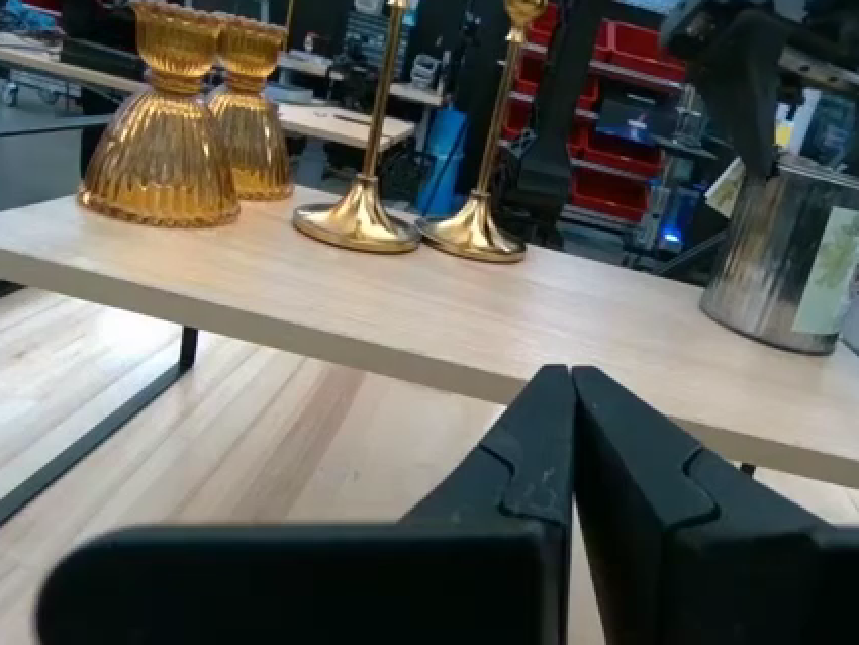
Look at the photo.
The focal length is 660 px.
Not the length, the width: how wide is the silver cylinder at pixel column 811, row 219? No need to be exact.
7 cm
How much distance separates the camera from the gold candle holder at pixel column 158, row 176? No need to be exact.
29 cm
